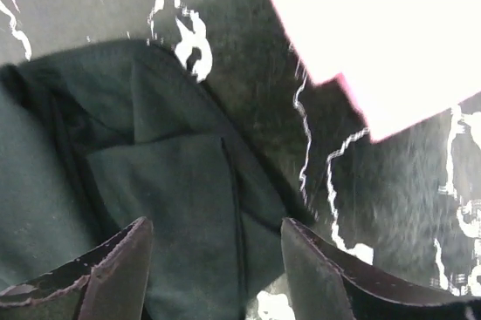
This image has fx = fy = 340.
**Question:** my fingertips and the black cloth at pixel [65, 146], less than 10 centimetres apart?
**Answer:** Yep

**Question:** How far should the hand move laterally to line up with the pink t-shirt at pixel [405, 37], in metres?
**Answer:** 0.068 metres right

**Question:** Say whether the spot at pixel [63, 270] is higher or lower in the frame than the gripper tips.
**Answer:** Lower

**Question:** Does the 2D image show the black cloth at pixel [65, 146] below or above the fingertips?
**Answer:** Above

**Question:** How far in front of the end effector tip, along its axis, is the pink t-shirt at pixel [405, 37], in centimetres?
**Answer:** About 3.5 centimetres

